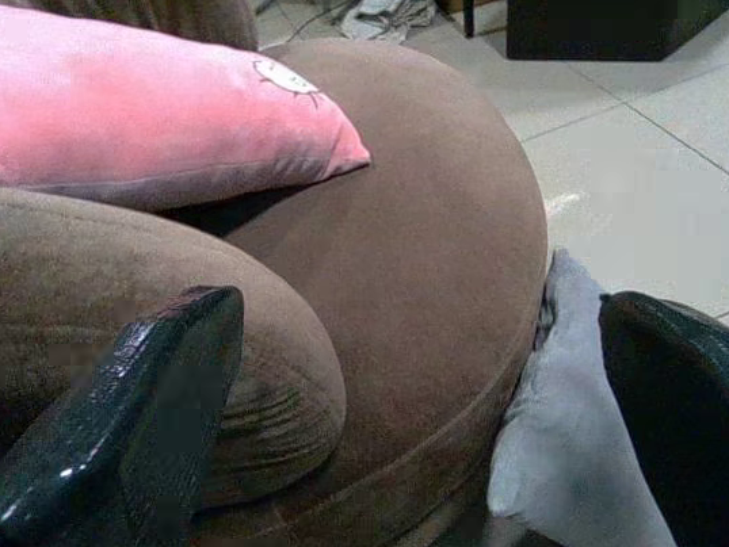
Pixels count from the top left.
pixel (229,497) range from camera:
15.9 in
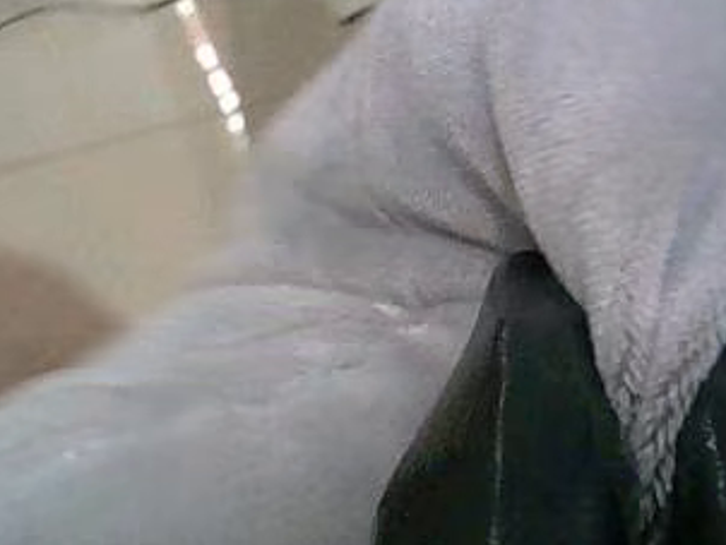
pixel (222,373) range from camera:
4.8 in
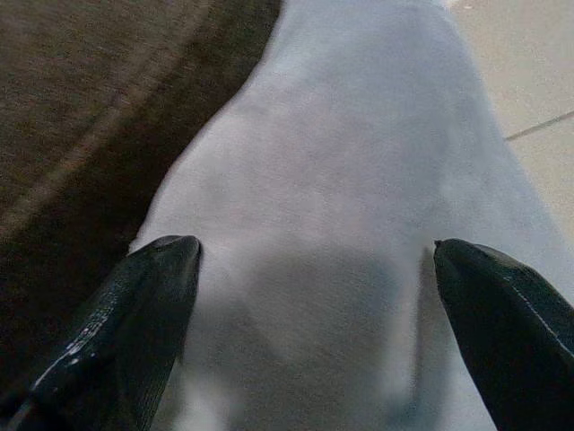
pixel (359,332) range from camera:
3.9 in
